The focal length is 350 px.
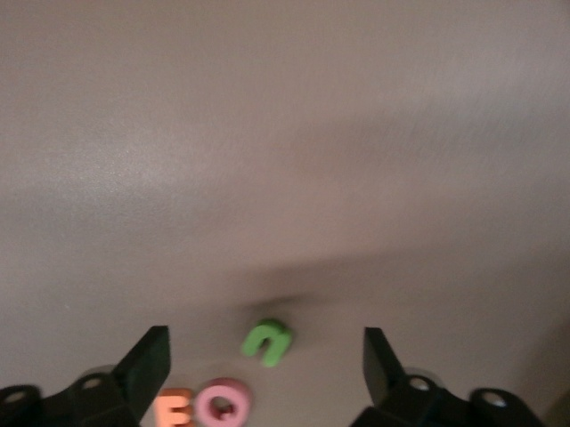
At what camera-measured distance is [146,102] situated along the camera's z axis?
0.195 metres

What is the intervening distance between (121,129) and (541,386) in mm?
297

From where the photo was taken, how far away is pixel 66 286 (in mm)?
216

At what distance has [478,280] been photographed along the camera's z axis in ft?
0.664

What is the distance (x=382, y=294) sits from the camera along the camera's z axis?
207 millimetres

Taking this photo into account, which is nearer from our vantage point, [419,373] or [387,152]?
[387,152]

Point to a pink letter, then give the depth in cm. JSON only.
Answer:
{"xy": [224, 402], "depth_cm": 22.3}

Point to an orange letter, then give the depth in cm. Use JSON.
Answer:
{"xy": [174, 410], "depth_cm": 22.1}

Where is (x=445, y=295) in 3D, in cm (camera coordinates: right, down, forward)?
(9.4, 4.7, 20.5)

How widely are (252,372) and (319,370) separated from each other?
43mm

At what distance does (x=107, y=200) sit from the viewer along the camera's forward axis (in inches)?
8.08

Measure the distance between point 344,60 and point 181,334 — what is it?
0.622ft

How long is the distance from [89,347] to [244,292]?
11.0 centimetres

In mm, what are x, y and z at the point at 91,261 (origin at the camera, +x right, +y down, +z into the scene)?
(-122, 28, 212)

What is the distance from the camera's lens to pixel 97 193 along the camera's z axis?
0.205m

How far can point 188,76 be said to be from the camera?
0.626ft

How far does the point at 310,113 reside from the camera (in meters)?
0.191

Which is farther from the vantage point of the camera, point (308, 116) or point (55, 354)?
point (55, 354)
